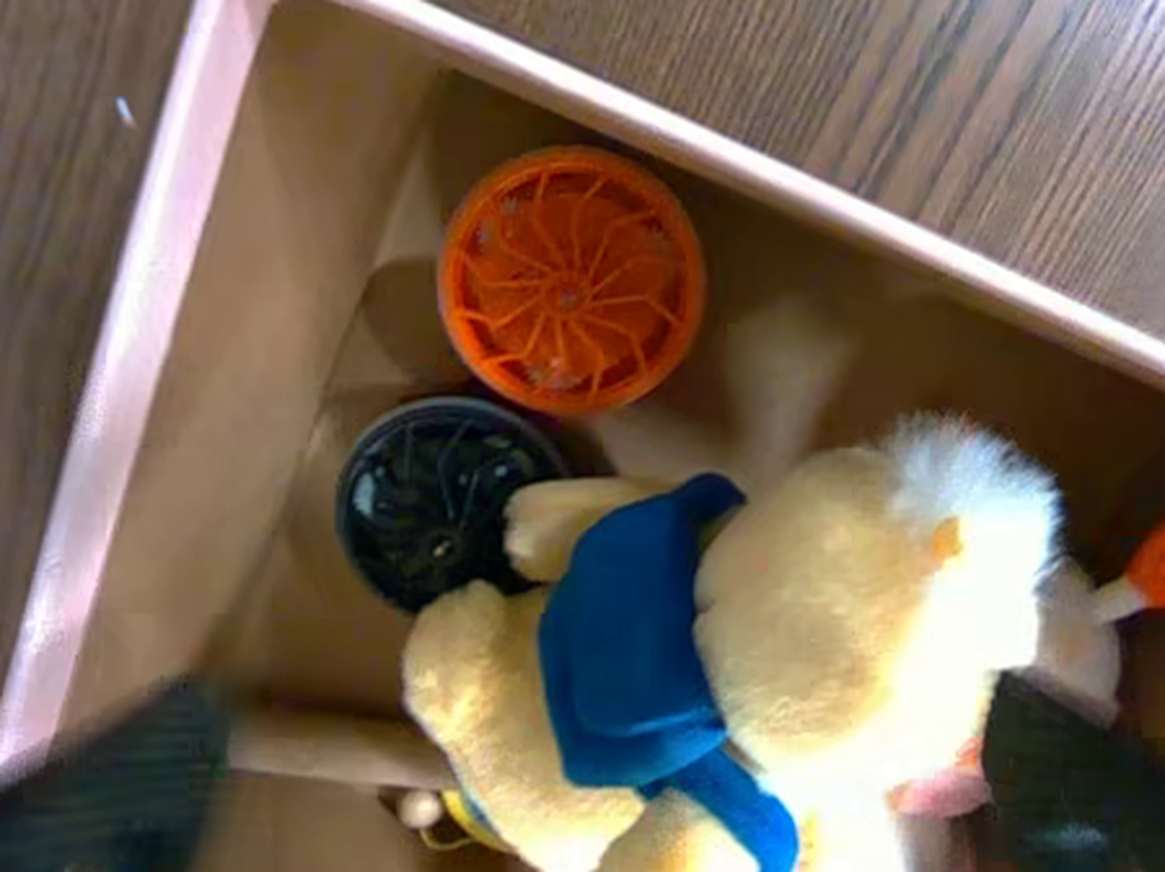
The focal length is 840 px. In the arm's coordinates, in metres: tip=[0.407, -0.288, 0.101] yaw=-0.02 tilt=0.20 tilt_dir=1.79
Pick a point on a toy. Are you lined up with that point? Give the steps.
Toy: at (682, 710)
Spot straight below the gripper: (615, 549)
Offset right in the picture ≈ 0.011 m
Offset up in the picture ≈ -0.017 m
Picture right, in the arm's axes = (cos(yaw), sin(yaw)) = (cos(-0.02), sin(-0.02)) = (1.000, -0.020)
Picture up, in the arm's axes = (-sin(yaw), cos(yaw)) = (0.020, 1.000)
Move = offset right × picture right + offset up × picture up = 0.011 × (1.000, -0.020) + (-0.017) × (0.020, 1.000) = (0.011, -0.017) m
New position = tip + move = (0.407, -0.288) + (0.011, -0.017) = (0.418, -0.305) m
Distance to move = √(0.011² + (-0.017)²) = 0.02025 m
Lined up (within 0.02 m)? 0.02025 ≥ 0.02, so no
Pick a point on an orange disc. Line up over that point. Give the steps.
Orange disc: at (570, 278)
Spot straight below the gripper: (615, 549)
Offset right in the picture ≈ -0.011 m
Offset up in the picture ≈ 0.041 m
Picture right, in the arm's axes = (cos(yaw), sin(yaw)) = (cos(-0.02), sin(-0.02)) = (1.000, -0.020)
Picture up, in the arm's axes = (-sin(yaw), cos(yaw)) = (0.020, 1.000)
Move = offset right × picture right + offset up × picture up = -0.011 × (1.000, -0.020) + 0.041 × (0.020, 1.000) = (-0.010, 0.041) m
New position = tip + move = (0.407, -0.288) + (-0.010, 0.041) = (0.397, -0.247) m
Distance to move = √((-0.010)² + 0.041²) = 0.042 m
Already lined up (within 0.02 m)? 0.042 ≥ 0.02, so no
